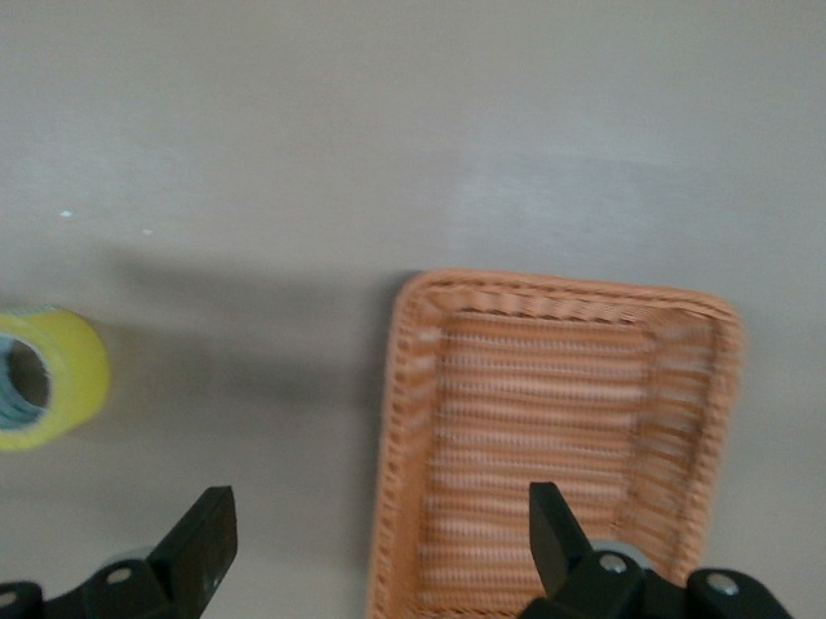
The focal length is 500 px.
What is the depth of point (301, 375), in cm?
41.1
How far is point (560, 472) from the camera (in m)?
0.42
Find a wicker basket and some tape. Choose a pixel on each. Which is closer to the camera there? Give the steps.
Wicker basket: pixel (595, 387), depth ~ 40.5 cm
Tape: pixel (53, 393), depth ~ 36.5 cm
Depths: 36.5 < 40.5
Answer: tape
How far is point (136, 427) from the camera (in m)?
0.42
